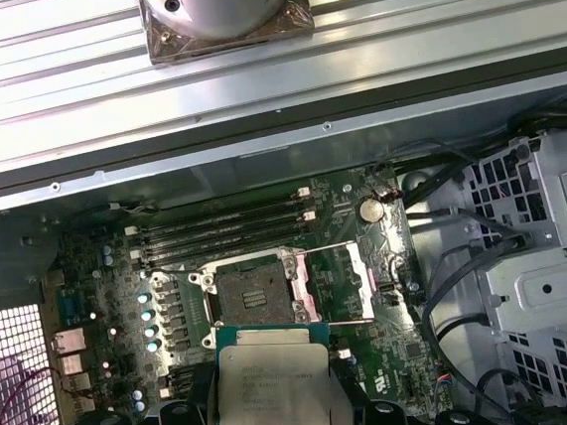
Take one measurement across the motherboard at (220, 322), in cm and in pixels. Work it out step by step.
True size: about 28.2 cm
Opposite edges: (85, 346), (422, 288)
Size in pixels = sqrt((422 - 85)^2 + (346 - 288)^2) = 342 px
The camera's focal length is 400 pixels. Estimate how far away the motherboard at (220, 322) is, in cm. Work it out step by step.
Distance from the camera = focal length * true size / size in pixels = 400 * 28.2 / 342 = 33.0 cm
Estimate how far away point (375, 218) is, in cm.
33.3
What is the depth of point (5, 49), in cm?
37.2
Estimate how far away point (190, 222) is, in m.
0.340
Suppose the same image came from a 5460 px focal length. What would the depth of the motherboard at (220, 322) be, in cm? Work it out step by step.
Distance from the camera = focal length * true size / size in pixels = 5460 * 28.2 / 342 = 450.2 cm
